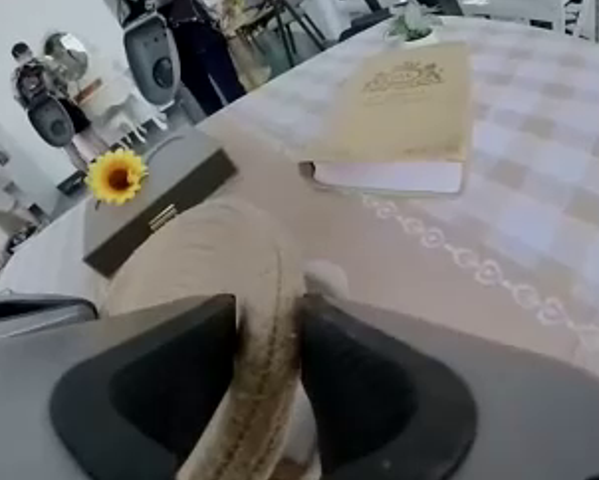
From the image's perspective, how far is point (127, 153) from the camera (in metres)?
0.409

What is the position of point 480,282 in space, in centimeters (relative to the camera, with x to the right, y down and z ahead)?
(12.9, 3.6, 20.8)

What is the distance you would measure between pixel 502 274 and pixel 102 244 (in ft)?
1.370

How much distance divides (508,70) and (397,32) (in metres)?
0.161

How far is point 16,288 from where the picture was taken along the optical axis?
49.4cm

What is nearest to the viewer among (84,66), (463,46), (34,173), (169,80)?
(463,46)

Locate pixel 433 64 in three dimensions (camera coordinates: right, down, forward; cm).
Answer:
(16.3, -19.4, 29.7)

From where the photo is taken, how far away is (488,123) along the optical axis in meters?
0.275

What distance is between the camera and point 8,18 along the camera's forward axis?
66.01 inches

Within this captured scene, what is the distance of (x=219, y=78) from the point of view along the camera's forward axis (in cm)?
141.2

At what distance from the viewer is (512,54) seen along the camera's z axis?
12.31 inches

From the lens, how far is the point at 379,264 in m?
0.250

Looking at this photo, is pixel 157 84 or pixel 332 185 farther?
pixel 157 84

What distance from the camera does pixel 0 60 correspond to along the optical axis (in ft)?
6.166

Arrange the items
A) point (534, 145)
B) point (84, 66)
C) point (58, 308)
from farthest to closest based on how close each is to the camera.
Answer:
1. point (84, 66)
2. point (534, 145)
3. point (58, 308)

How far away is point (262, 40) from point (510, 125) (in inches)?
147.13

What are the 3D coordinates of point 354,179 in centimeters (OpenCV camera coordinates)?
(5.4, -5.8, 29.0)

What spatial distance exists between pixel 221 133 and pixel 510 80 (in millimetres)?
462

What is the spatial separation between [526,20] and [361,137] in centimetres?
153.4

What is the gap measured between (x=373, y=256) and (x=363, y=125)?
0.427 feet

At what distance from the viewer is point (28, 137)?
2.504 m

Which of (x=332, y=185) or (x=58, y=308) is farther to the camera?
(x=332, y=185)
